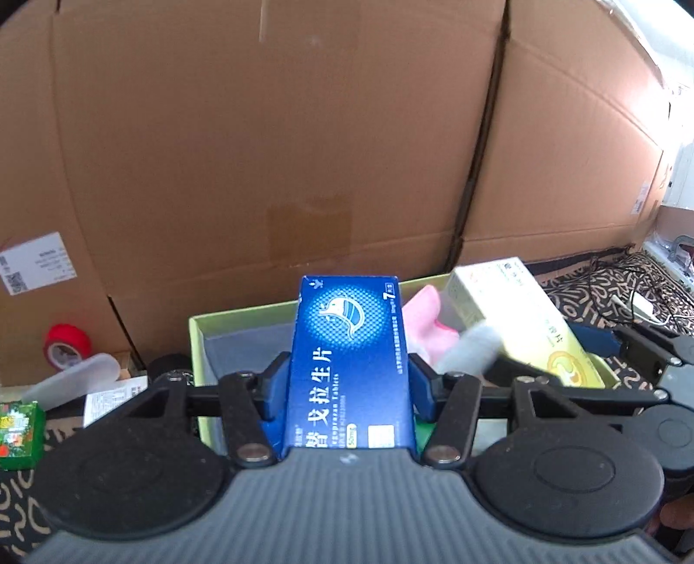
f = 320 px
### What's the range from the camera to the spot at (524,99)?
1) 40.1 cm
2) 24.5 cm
2

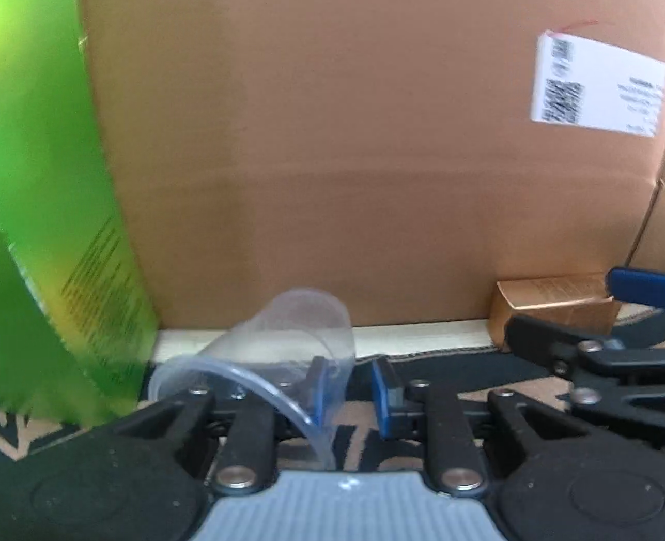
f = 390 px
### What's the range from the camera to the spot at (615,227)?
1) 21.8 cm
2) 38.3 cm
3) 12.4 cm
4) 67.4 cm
1

